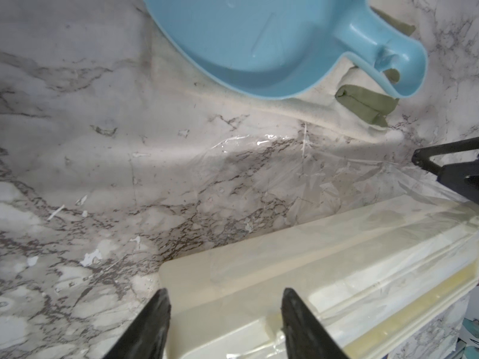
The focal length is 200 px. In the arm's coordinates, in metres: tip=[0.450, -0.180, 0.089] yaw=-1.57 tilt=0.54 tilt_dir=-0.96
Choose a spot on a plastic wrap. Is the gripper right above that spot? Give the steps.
Plastic wrap: at (336, 195)
Spot straight below the gripper: (182, 237)
Offset right in the picture ≈ 0.173 m
Offset up in the picture ≈ 0.014 m
Picture right, in the arm's axes = (cos(yaw), sin(yaw)) = (cos(-1.57), sin(-1.57)) = (0.001, -1.000)
Picture up, in the arm's axes = (-sin(yaw), cos(yaw)) = (1.000, 0.001)
Move = offset right * picture right + offset up * picture up = 0.173 * (0.001, -1.000) + 0.014 * (1.000, 0.001) = (0.014, -0.173) m
New position = tip + move = (0.450, -0.180) + (0.014, -0.173) = (0.464, -0.353) m
Distance to move = sqrt(0.014^2 + (-0.173)^2) = 0.174 m
Lined up (within 0.02 m)? 0.174 >= 0.02, so no
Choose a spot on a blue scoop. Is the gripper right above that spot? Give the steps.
Blue scoop: at (266, 46)
Spot straight below the gripper: (182, 237)
Offset right in the picture ≈ 0.062 m
Offset up in the picture ≈ 0.132 m
Picture right, in the arm's axes = (cos(yaw), sin(yaw)) = (cos(-1.57), sin(-1.57)) = (0.001, -1.000)
Picture up, in the arm's axes = (-sin(yaw), cos(yaw)) = (1.000, 0.001)
Move = offset right * picture right + offset up * picture up = 0.062 * (0.001, -1.000) + 0.132 * (1.000, 0.001) = (0.132, -0.062) m
New position = tip + move = (0.450, -0.180) + (0.132, -0.062) = (0.582, -0.242) m
Distance to move = sqrt(0.132^2 + (-0.062)^2) = 0.146 m
Lined up (within 0.02 m)? 0.146 >= 0.02, so no
